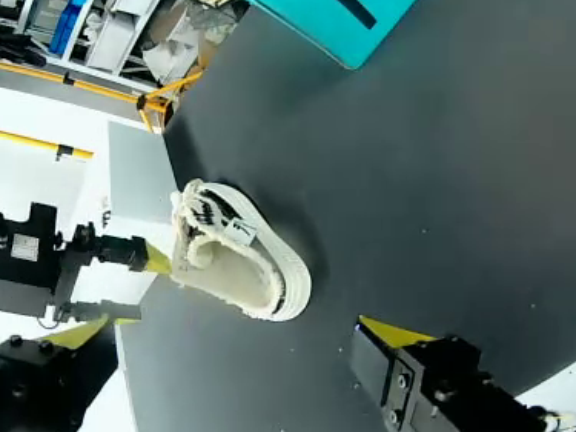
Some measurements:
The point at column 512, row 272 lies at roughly 20.3cm from the camera.
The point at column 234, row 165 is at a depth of 46.9cm.
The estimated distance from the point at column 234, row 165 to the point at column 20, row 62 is 197.1cm.
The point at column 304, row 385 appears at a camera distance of 31.7cm.
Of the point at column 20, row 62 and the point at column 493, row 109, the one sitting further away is the point at column 20, row 62.
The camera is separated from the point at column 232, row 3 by 144.9cm.
